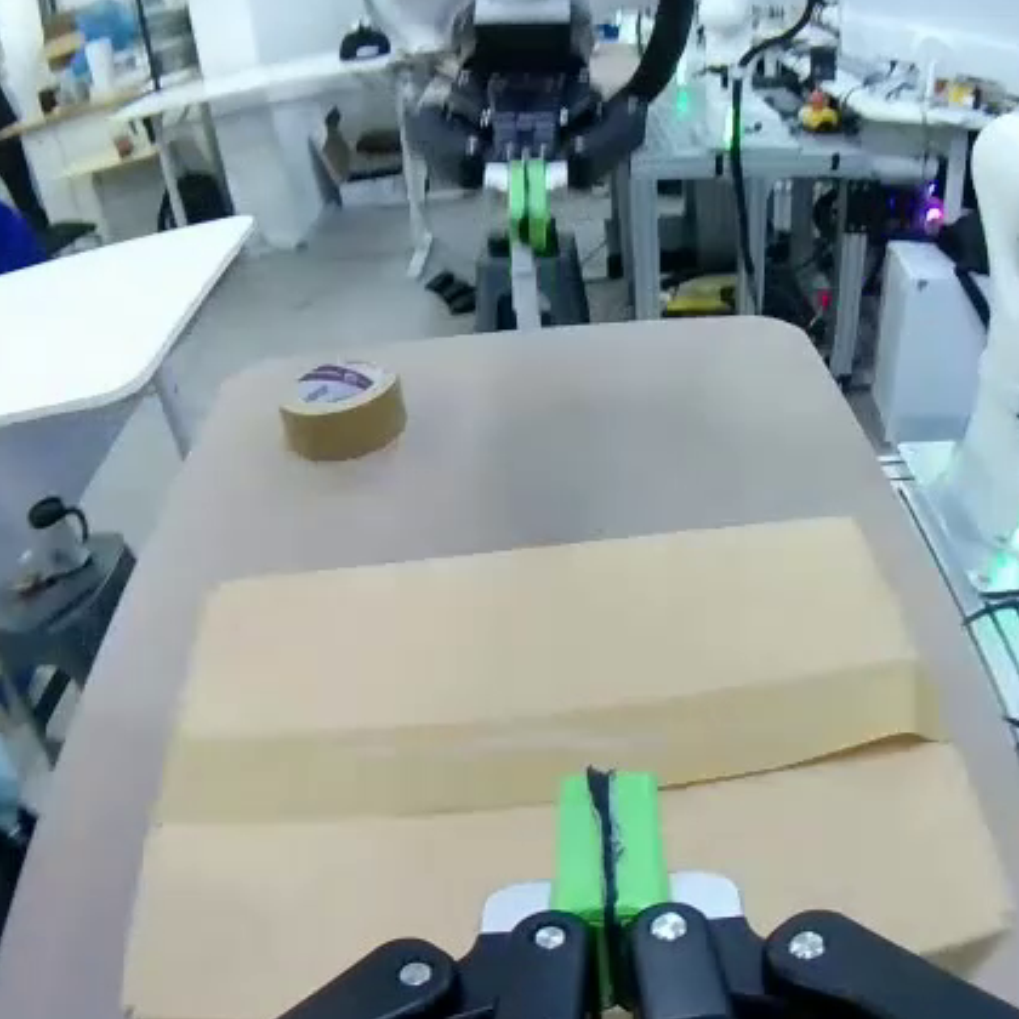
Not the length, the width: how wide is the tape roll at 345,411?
10cm
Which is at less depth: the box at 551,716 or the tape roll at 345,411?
the box
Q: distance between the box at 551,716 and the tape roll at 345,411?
41cm
